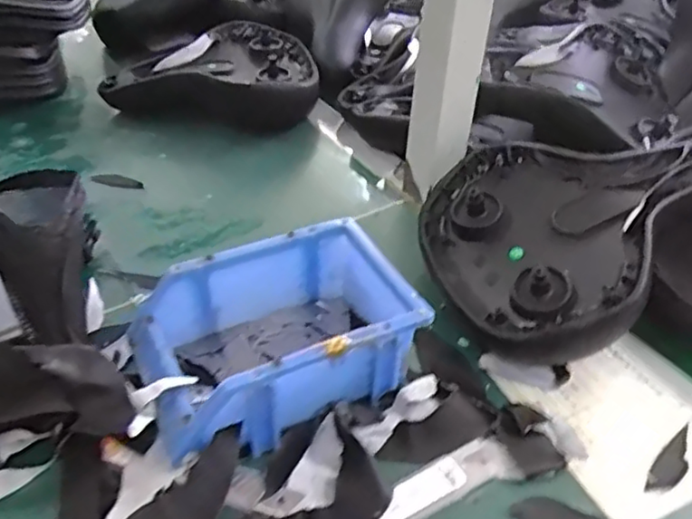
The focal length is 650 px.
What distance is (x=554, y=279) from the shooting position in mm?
467

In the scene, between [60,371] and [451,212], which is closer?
[60,371]

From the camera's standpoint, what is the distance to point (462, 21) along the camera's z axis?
0.530m

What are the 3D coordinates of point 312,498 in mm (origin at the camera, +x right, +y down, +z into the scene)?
(-21, 144, 394)

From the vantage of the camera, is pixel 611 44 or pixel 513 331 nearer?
pixel 513 331

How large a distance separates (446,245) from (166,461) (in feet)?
0.894

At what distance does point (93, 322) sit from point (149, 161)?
24.3 centimetres

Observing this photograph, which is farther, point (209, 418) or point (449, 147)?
point (449, 147)

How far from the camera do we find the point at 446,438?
423 mm

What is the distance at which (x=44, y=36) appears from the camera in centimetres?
81.0

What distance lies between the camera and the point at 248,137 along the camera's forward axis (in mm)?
736

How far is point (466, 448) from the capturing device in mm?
424

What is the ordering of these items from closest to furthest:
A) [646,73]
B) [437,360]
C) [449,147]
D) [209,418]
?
[209,418], [437,360], [449,147], [646,73]

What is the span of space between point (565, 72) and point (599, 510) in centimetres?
44.1

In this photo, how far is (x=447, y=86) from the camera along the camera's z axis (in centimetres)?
55.9

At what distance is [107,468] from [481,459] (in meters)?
0.235

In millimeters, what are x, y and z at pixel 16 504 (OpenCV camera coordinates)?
(-205, 153, 397)

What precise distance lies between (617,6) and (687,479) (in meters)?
0.818

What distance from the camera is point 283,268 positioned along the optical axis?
1.610 ft

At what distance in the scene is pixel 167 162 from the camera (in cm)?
70.2

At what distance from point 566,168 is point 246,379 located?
318 millimetres

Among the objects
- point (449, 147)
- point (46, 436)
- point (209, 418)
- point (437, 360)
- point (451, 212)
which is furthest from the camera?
point (449, 147)

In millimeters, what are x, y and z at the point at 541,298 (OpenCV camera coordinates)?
(138, 28, 469)
